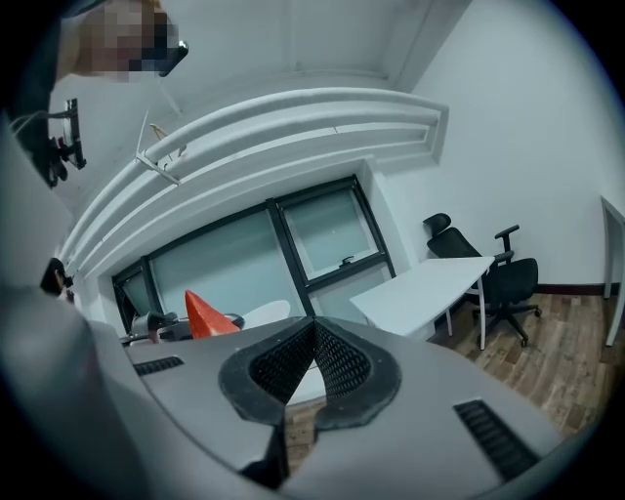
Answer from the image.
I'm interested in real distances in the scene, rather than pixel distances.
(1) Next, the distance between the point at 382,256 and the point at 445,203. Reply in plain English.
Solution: Best guess: 91 cm.
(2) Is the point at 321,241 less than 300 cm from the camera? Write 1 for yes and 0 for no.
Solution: 1
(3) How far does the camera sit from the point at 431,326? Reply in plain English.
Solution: It's about 105 cm away.
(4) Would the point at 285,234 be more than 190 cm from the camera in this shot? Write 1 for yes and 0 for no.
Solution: 0
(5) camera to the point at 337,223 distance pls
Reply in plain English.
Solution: Looks like 141 cm.
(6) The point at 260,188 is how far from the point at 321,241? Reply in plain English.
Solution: Close to 71 cm.
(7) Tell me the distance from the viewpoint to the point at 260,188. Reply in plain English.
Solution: Around 106 cm.
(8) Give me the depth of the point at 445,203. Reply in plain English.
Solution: 121 cm or so.
